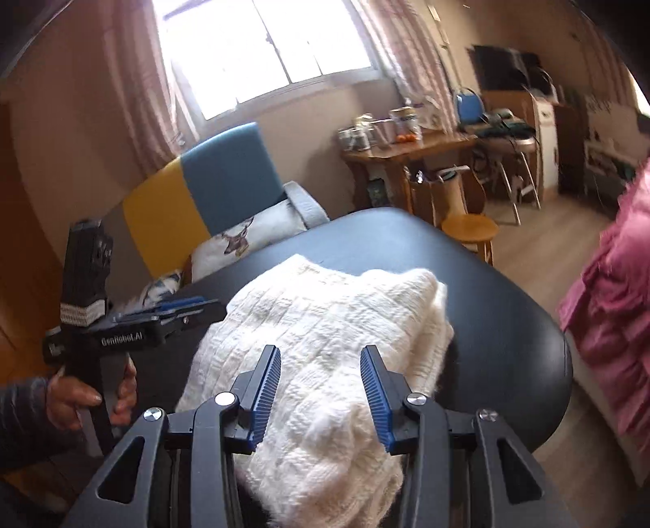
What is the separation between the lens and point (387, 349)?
6.99 inches

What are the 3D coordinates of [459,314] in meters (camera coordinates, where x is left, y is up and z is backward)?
(-0.165, -0.037, -0.261)

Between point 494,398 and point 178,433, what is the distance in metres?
0.242

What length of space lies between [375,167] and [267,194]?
2.081 ft

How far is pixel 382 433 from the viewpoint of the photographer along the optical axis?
0.073 m

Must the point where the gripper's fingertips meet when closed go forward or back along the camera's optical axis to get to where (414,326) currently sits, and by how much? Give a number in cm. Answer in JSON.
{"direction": "forward", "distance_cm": 6.1}

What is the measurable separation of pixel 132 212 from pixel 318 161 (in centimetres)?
100.4

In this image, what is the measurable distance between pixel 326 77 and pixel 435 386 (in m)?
1.493

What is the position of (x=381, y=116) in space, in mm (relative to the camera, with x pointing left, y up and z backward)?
(-353, 949, -1163)

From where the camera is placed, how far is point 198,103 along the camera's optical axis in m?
0.979

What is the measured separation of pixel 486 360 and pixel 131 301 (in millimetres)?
1233

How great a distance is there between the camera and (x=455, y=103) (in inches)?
40.60

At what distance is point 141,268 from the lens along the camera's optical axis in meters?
1.023

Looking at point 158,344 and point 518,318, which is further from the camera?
point 518,318

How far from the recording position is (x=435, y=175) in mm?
947

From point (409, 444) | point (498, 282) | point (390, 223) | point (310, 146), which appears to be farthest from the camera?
point (310, 146)

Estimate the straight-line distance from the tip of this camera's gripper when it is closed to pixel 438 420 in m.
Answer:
0.076

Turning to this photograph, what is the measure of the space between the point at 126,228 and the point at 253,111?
0.887 meters

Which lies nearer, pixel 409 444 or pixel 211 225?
pixel 409 444

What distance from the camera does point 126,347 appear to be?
5.90 inches

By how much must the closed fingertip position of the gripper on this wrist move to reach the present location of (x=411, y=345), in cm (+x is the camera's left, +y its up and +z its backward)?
(-7.3, -1.3, -5.9)

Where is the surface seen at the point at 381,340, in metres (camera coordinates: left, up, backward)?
(-0.047, -0.044, -0.183)

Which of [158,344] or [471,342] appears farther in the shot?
[471,342]

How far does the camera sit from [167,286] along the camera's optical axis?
92.8 cm

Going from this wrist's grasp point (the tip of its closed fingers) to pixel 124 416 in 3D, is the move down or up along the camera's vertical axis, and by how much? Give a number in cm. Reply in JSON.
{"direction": "down", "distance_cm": 9.8}

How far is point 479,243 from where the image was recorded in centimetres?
83.9

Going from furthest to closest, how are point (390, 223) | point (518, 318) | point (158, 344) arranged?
point (390, 223)
point (518, 318)
point (158, 344)
